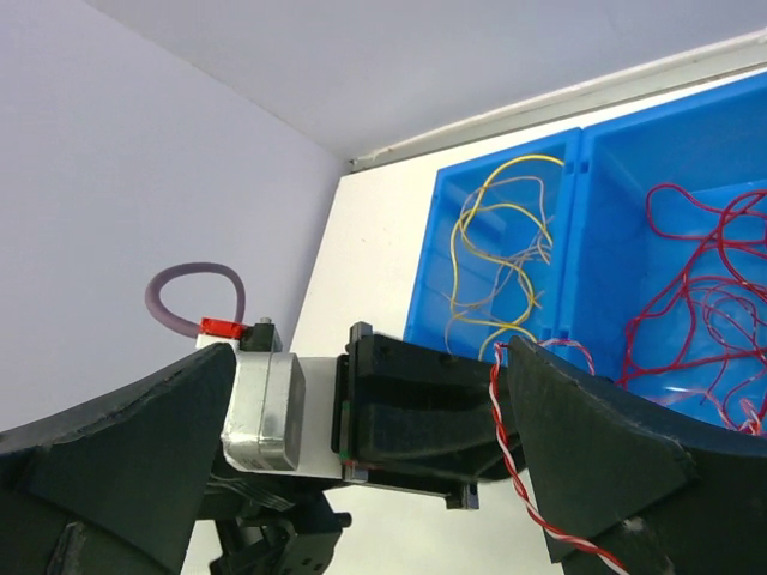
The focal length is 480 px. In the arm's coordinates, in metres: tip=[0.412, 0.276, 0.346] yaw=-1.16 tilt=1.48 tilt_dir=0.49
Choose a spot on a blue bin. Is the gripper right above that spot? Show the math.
Blue bin: at (505, 232)
Where the gripper would land: (690, 483)
Gap right in the picture ≈ -0.091 m
Gap up in the picture ≈ 0.271 m
Picture right, in the arm's axes = (cos(yaw), sin(yaw)) = (cos(-1.16), sin(-1.16)) = (0.399, -0.917)
Picture up, in the arm's axes = (-sin(yaw), cos(yaw)) = (0.917, 0.399)
Move = gap right · picture right + gap up · picture up = -0.091 · (0.399, -0.917) + 0.271 · (0.917, 0.399) = (0.212, 0.192) m
New position = tip + move = (0.412, 0.276) + (0.212, 0.192) = (0.624, 0.468) m
Length of the move = √(0.212² + 0.192²) = 0.286 m
Lined up (within 0.02 m)? 0.286 ≥ 0.02, so no
